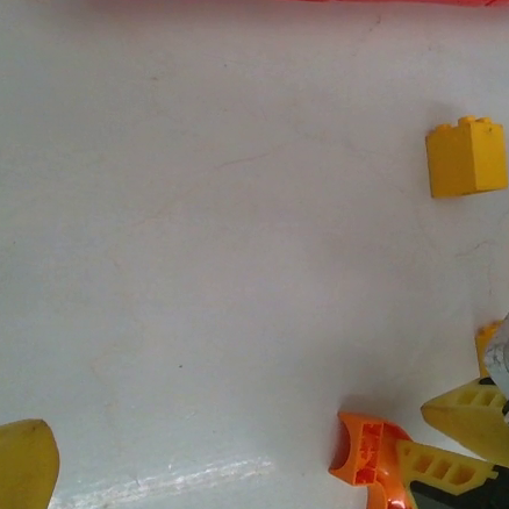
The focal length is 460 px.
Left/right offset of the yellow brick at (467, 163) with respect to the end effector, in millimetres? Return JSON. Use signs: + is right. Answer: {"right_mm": 107}
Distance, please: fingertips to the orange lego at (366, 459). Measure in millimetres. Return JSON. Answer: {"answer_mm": 151}
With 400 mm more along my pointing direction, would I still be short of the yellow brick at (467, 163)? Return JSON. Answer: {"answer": false}
